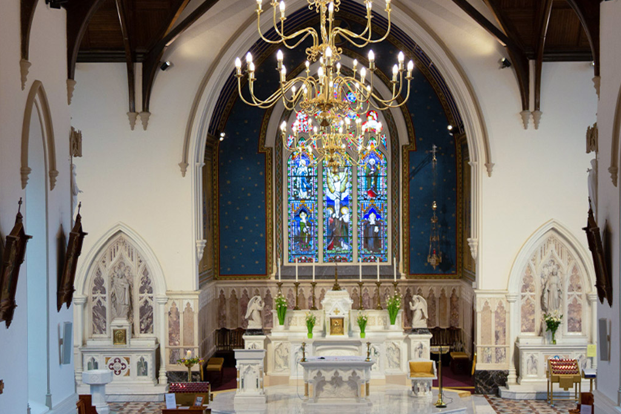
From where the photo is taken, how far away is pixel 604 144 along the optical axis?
38.3 ft

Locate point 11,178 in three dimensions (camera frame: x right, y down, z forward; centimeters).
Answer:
(-330, -31, 1001)

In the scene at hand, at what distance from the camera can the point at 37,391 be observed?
1128cm

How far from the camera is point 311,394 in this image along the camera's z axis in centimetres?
1556

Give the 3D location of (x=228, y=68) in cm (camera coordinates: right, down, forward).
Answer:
(-156, -262, 1714)

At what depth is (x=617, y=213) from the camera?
11.3m

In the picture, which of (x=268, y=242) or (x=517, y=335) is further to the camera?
(x=268, y=242)

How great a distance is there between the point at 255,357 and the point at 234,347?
4.31 metres

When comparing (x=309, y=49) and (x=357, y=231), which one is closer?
(x=309, y=49)

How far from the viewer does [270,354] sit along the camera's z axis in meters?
17.8

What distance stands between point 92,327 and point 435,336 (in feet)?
24.6

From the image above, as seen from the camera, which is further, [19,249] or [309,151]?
[309,151]

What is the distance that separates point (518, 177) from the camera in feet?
55.6

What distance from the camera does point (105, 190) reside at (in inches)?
674

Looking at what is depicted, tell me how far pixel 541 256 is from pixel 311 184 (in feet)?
18.9

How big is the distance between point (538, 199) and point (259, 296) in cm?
635

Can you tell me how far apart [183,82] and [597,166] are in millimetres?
8180

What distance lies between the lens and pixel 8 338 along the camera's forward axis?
994 centimetres

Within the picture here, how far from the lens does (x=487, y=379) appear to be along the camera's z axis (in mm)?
17099

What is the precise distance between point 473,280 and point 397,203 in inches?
112

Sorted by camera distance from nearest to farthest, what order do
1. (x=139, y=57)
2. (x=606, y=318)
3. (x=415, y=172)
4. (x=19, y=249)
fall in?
(x=19, y=249) → (x=606, y=318) → (x=139, y=57) → (x=415, y=172)

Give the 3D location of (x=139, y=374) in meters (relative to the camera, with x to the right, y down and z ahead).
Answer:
(-3.21, 3.15, 17.02)

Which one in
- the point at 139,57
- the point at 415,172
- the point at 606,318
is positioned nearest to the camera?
the point at 606,318
